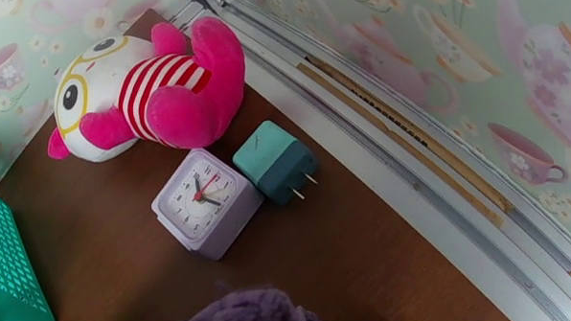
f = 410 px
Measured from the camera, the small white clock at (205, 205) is 27.7 cm away.
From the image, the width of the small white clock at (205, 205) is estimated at 6.6 cm.
